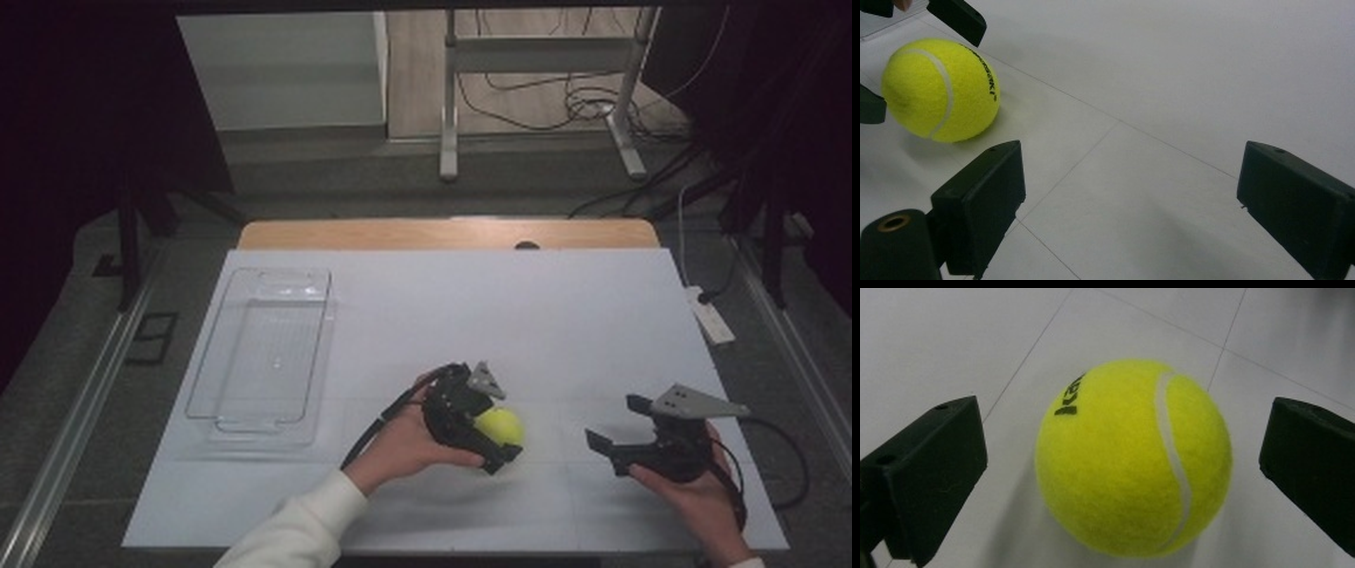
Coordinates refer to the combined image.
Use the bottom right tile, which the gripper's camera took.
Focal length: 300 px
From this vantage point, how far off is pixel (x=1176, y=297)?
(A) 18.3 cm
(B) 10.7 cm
(A) 18.3 cm
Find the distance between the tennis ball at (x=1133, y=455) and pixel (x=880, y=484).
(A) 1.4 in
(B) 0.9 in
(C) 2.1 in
(C) 2.1 in
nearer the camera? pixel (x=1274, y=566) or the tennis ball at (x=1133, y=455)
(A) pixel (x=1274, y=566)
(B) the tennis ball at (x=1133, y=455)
(B) the tennis ball at (x=1133, y=455)
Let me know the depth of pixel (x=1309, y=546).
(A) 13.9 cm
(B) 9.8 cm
(A) 13.9 cm
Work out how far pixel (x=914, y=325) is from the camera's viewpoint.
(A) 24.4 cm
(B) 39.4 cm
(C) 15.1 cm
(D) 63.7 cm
(C) 15.1 cm
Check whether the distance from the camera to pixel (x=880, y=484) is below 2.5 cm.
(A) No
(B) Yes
(A) No
